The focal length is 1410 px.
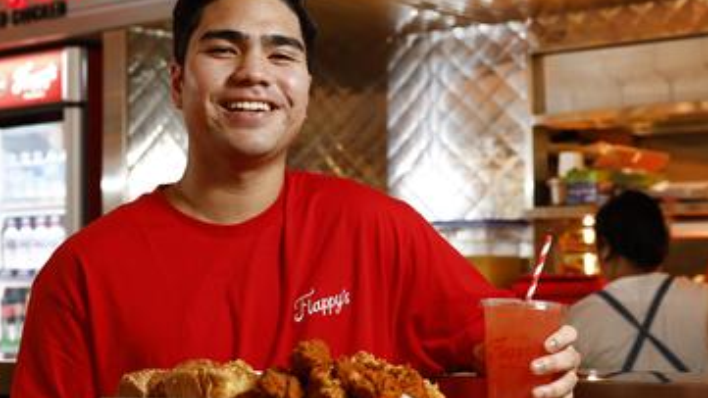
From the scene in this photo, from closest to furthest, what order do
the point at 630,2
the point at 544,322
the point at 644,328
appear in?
the point at 544,322, the point at 644,328, the point at 630,2

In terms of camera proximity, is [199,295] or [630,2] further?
[630,2]

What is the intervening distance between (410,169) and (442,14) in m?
0.84

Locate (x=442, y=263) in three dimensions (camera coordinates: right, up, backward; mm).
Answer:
(127, -93, -2048)

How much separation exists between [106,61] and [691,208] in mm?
2567

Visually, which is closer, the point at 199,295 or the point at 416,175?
the point at 199,295

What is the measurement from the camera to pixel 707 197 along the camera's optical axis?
5.54 m

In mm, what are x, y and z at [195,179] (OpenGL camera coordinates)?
(-223, 27, -1968)

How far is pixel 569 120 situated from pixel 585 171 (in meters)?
0.26

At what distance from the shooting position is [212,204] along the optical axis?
1.96m

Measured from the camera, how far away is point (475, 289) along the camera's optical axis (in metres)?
2.05

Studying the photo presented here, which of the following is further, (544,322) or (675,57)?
(675,57)

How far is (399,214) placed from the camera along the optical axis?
2.04 metres

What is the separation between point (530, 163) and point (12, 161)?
248 centimetres

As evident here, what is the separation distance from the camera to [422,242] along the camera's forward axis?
204cm

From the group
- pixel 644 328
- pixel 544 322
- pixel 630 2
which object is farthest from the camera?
pixel 630 2

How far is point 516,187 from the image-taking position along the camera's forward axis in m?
6.06

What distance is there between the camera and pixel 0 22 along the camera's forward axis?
6450 millimetres

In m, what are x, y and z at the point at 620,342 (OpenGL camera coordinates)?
(0.68, -0.37, -3.66)

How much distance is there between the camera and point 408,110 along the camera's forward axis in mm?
6474

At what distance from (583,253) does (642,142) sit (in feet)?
1.98

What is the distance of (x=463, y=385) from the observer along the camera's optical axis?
2.24 meters

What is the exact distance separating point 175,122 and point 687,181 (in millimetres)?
2242
